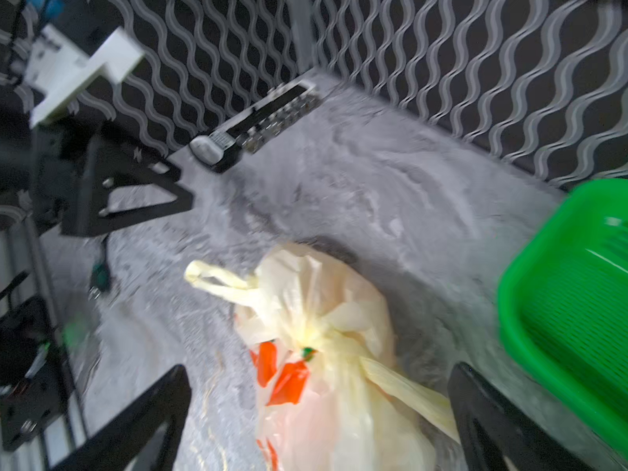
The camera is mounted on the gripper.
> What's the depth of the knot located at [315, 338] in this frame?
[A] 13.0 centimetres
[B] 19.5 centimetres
B
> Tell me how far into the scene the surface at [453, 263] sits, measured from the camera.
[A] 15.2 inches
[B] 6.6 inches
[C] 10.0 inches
A
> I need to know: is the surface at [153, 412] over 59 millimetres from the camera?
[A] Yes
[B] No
A
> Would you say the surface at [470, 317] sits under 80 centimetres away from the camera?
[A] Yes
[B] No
A
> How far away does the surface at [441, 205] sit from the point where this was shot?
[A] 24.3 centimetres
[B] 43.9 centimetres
B
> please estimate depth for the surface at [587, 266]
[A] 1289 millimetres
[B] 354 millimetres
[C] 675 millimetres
B
